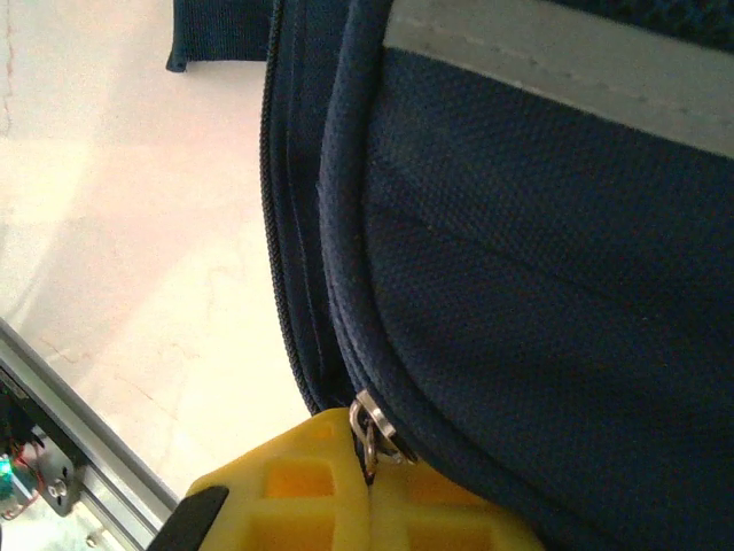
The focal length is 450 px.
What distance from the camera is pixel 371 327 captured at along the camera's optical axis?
0.06 m

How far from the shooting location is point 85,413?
1.097ft

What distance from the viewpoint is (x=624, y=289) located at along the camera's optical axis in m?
0.06

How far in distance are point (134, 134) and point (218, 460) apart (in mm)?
196

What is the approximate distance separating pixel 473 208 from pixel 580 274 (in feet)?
0.06

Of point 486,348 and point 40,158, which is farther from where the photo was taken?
point 40,158

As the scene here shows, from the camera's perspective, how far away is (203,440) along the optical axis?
0.898 ft

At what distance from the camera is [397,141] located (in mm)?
63

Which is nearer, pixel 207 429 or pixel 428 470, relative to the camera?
pixel 428 470

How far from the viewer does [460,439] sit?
6.1 centimetres

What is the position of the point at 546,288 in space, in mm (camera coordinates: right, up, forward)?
(25, -2, 62)

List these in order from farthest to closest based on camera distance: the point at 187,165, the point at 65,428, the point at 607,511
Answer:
the point at 65,428 → the point at 187,165 → the point at 607,511

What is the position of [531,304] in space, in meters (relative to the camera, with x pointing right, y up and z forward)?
(0.023, -0.004, 0.062)

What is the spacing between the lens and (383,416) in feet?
0.22

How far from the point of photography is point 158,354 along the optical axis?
0.28 meters

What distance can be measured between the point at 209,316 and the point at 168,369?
58mm

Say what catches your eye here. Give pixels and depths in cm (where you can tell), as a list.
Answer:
- silver zipper ring (373,431)
- white table (138,230): 26.3 cm

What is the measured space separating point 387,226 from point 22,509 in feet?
1.68
